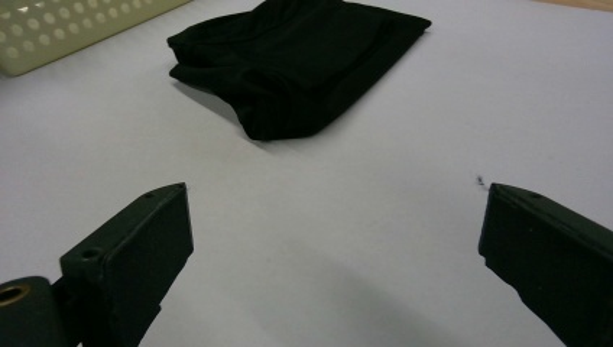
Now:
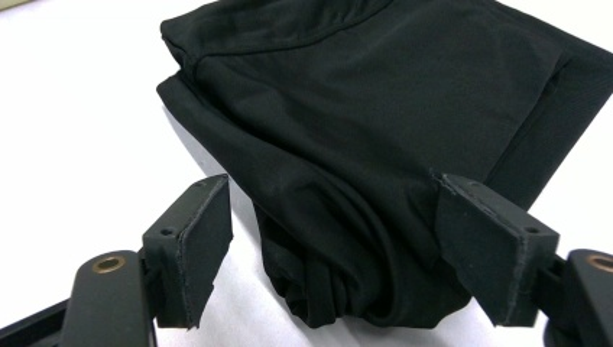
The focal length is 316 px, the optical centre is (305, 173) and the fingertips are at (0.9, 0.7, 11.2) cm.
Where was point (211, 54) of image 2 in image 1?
[201, 45]
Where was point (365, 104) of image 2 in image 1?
[284, 57]
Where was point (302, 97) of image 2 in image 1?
[249, 57]
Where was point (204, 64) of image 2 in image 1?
[198, 48]
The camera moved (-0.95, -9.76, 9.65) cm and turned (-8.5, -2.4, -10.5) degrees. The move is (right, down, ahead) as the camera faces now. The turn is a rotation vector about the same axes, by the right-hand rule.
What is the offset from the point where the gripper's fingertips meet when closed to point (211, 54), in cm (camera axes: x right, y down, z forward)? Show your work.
In image 1: (201, 45)
Lens distortion: small
Without the rotation = (201, 45) rotated by (8.5, 2.4, 10.5) degrees = (239, -29)
Shift in y = -29 − 54 = -83 px
Pixels from centre = -29 − 173 = -202 px
Depth = (focal length × move down − pixels from centre × move ahead) ÷ shift = (316 × (-9.76) − (-202) × 9.65) ÷ (-83) = (-3084.16 − (-1949.3)) ÷ (-83) = -1134.86 ÷ (-83) = 13.7 cm
Right of the camera = (x − centre x) × depth ÷ focal length = (211 − 305) × 13.7 ÷ 316 = -4.1 cm
Down from the camera = (y − centre y) × depth ÷ focal length = (54 − 173) × 13.7 ÷ 316 = -5.2 cm
Offset = (right, down, depth) − fingertips = (-4.1, -5.2, 13.7) − (0.9, 0.7, 11.2) = (-5.0, -5.9, 2.5) cm
Between the fingers? no
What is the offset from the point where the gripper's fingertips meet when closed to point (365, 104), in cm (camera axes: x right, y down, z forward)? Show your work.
In image 1: (284, 57)
Lens distortion: small
Without the rotation = (284, 57) rotated by (8.5, 2.4, 10.5) degrees = (324, 0)
Shift in y = 0 − 104 = -104 px
Pixels from centre = 0 − 173 = -173 px
Depth = (focal length × move down − pixels from centre × move ahead) ÷ shift = (316 × (-9.76) − (-173) × 9.65) ÷ (-104) = (-3084.16 − (-1669.45)) ÷ (-104) = -1414.71 ÷ (-104) = 13.6 cm
Right of the camera = (x − centre x) × depth ÷ focal length = (365 − 305) × 13.6 ÷ 316 = 2.6 cm
Down from the camera = (y − centre y) × depth ÷ focal length = (104 − 173) × 13.6 ÷ 316 = -3.0 cm
Offset = (right, down, depth) − fingertips = (2.6, -3.0, 13.6) − (0.9, 0.7, 11.2) = (1.7, -3.7, 2.4) cm
Between the fingers? no
